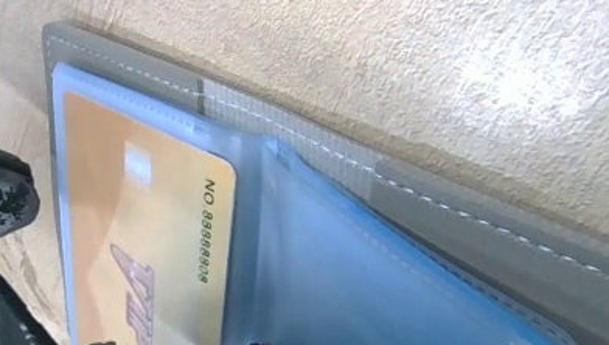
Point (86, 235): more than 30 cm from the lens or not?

No

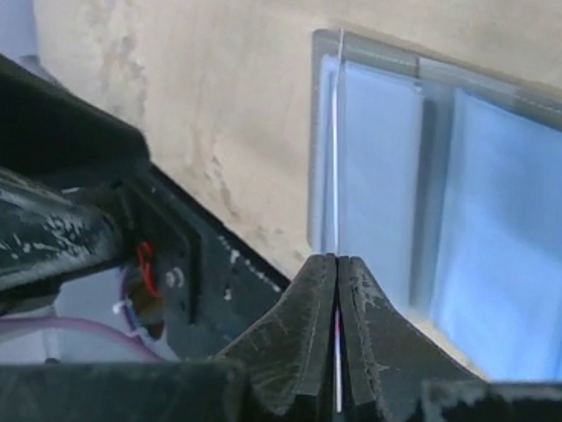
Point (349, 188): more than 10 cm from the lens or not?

Yes

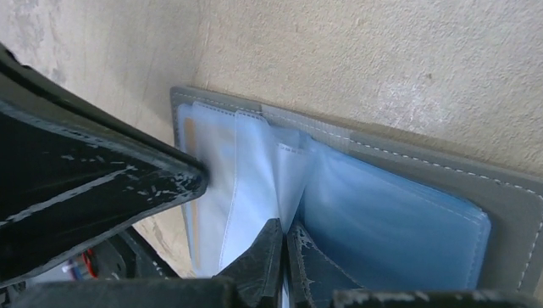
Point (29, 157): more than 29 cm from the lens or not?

No

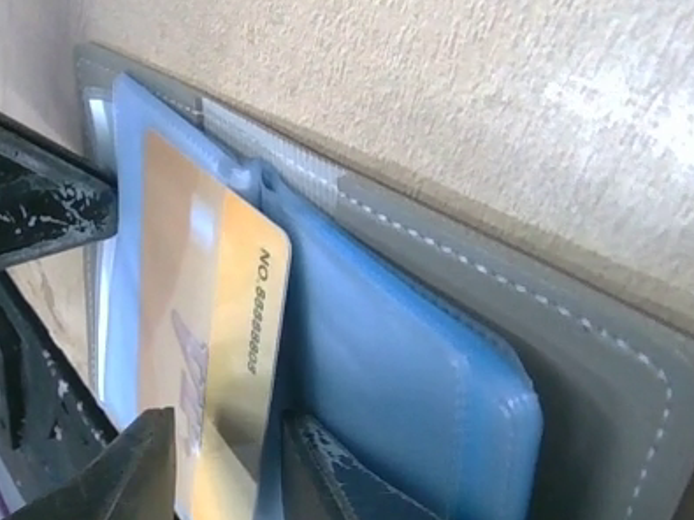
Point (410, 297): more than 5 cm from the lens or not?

Yes

